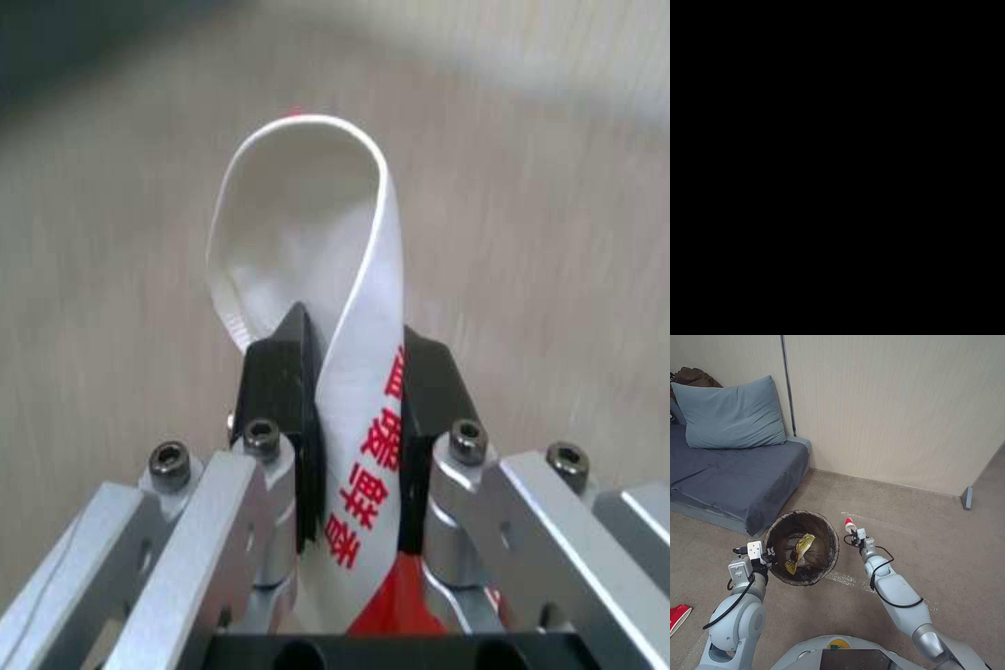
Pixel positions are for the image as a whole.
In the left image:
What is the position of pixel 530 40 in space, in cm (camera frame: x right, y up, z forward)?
(10.8, 12.3, 26.0)

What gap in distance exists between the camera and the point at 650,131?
23.9 centimetres

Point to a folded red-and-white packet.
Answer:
[362, 307]

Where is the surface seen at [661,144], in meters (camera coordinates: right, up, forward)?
(0.161, 0.071, 0.236)

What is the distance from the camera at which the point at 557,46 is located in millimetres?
260

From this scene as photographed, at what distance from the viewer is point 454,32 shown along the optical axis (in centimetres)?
25.3

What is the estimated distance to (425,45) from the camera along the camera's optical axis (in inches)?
9.69

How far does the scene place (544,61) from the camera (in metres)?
0.253

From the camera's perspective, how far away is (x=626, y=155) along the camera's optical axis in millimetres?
230

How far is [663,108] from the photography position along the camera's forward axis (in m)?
0.248

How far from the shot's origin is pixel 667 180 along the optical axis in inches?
8.84
